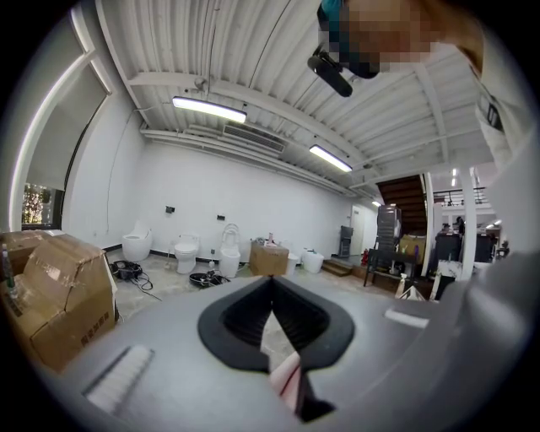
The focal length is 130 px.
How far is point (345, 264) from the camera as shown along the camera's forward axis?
3245mm

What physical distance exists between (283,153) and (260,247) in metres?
2.30

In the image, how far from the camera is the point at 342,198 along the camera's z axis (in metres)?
4.24

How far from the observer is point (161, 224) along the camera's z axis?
215.0 cm

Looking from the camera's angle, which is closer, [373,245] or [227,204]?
[227,204]

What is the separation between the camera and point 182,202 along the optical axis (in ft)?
7.70

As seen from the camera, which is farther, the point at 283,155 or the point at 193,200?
the point at 283,155

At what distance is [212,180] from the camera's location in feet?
8.53

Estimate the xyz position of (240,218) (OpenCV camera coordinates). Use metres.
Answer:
(-0.745, 0.104, 2.820)

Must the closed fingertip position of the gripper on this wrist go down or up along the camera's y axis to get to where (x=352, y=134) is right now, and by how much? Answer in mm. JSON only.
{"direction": "up", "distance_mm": 1507}

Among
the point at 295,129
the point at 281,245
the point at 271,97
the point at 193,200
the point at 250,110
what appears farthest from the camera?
the point at 281,245

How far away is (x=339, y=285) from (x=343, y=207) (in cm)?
288.2

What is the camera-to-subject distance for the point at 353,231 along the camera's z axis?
4.42 m

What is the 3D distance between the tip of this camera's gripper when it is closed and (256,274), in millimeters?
2367

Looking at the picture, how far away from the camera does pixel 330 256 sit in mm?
3924

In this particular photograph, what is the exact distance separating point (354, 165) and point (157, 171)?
14.271ft

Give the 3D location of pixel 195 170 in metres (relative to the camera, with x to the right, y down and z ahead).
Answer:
(-1.704, -0.959, 2.456)

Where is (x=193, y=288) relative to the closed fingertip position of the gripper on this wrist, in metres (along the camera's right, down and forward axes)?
(-1.105, 0.970, 1.332)

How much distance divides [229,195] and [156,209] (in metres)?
1.62

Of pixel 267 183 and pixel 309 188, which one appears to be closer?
pixel 267 183

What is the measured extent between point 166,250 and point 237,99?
3.12 meters

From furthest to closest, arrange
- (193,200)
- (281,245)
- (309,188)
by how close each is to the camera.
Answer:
1. (309,188)
2. (281,245)
3. (193,200)

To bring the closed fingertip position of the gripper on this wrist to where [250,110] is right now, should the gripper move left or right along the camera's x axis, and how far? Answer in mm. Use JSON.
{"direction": "left", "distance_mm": 388}

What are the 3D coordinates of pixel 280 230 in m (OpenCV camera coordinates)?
(0.196, 0.419, 3.211)

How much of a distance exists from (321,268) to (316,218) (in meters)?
1.50

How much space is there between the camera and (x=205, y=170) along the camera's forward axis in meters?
2.55

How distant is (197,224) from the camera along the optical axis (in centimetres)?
245.5
